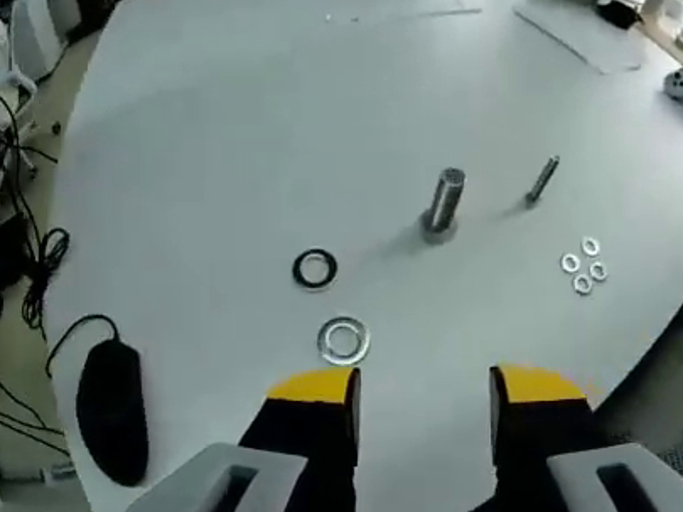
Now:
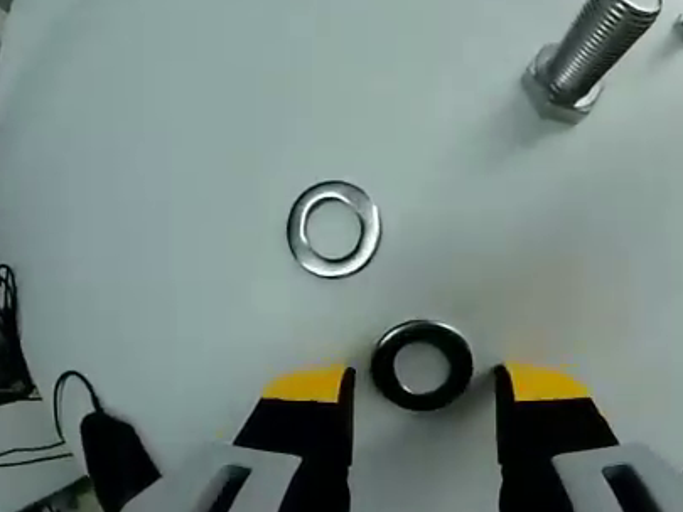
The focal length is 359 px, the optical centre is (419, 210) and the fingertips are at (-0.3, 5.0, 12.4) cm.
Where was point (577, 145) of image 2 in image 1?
[441, 254]
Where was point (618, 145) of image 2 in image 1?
[465, 257]
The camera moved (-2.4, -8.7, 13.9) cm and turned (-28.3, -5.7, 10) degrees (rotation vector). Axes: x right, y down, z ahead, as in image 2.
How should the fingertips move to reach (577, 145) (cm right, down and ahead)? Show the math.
Match in image 1: (441, 254)
Lens distortion: too large to triangulate
Estimated depth ~ 13.3 cm
Right of the camera ~ 6.4 cm
Down from the camera ~ -2.6 cm
Offset = (right, down, depth) - fingertips = (6.4, -2.6, 13.3) - (-0.3, 5.0, 12.4) = (6.7, -7.6, 0.9) cm
Between the fingers? no
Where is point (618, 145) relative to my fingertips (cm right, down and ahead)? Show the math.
Match in image 1: (465, 257)
Lens distortion: too large to triangulate
Estimated depth ~ 13.3 cm
Right of the camera ~ 8.4 cm
Down from the camera ~ -2.7 cm
Offset = (right, down, depth) - fingertips = (8.4, -2.7, 13.3) - (-0.3, 5.0, 12.4) = (8.7, -7.7, 0.9) cm
Between the fingers? no
